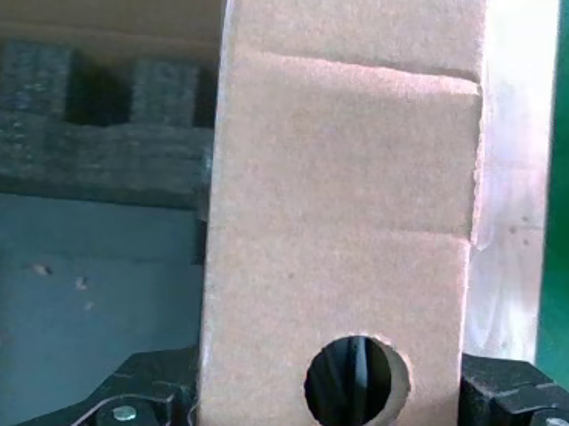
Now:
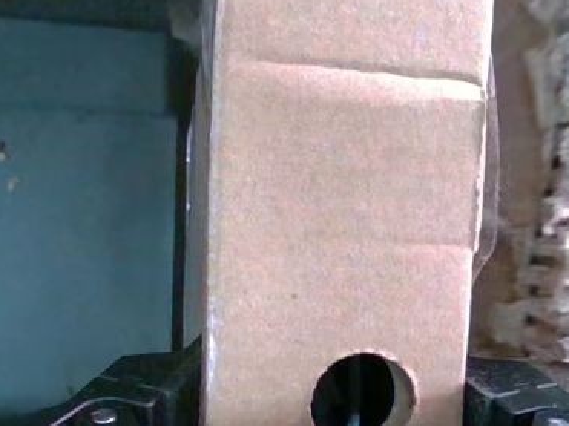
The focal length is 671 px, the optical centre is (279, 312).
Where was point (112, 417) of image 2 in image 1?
on the gripper
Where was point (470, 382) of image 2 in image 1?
on the gripper
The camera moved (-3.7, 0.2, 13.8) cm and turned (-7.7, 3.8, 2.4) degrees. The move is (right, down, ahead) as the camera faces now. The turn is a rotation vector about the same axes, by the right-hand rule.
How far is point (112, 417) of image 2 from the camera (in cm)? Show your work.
Match in image 1: it moves with the camera, so can't triangulate
Depth by eye ~ 11.3 cm
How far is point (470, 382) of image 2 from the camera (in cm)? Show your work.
Match in image 1: it moves with the camera, so can't triangulate
Depth by eye ~ 13.1 cm
